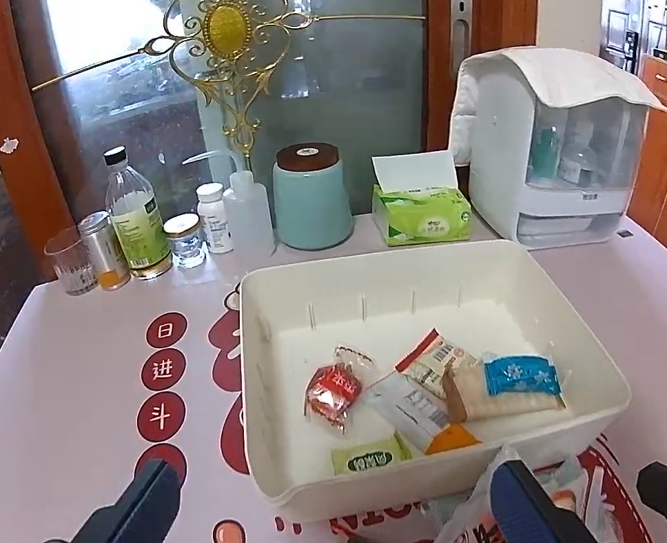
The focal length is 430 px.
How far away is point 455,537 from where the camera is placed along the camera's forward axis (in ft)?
0.798

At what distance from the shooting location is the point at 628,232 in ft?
2.149

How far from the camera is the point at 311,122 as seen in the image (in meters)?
0.634

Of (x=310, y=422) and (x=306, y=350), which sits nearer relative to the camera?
(x=310, y=422)

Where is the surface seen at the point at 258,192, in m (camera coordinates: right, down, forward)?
(-0.101, -0.110, 0.567)

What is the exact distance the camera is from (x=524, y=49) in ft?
1.498

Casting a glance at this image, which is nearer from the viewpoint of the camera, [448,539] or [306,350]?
[448,539]

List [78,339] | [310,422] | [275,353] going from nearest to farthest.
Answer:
1. [310,422]
2. [275,353]
3. [78,339]

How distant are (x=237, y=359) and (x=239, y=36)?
441 mm

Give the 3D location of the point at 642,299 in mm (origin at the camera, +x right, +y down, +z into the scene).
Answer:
(452, 19, 503)

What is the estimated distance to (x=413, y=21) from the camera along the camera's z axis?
567 mm

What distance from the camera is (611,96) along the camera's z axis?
46.7cm

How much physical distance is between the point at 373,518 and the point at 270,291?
9.84 inches

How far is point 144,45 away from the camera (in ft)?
1.632

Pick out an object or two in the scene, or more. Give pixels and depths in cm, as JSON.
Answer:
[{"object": "white plastic bin", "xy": [437, 256], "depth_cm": 45.6}, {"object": "red packet", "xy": [333, 394], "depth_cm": 37.0}, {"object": "green tissue box", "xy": [419, 214], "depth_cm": 58.6}, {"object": "teal canister", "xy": [313, 197], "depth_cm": 56.8}, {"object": "white covered cabinet", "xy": [561, 159], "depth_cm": 52.2}]

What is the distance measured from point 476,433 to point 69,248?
0.585 m

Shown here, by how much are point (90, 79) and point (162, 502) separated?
0.620 metres

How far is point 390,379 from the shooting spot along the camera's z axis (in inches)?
15.69
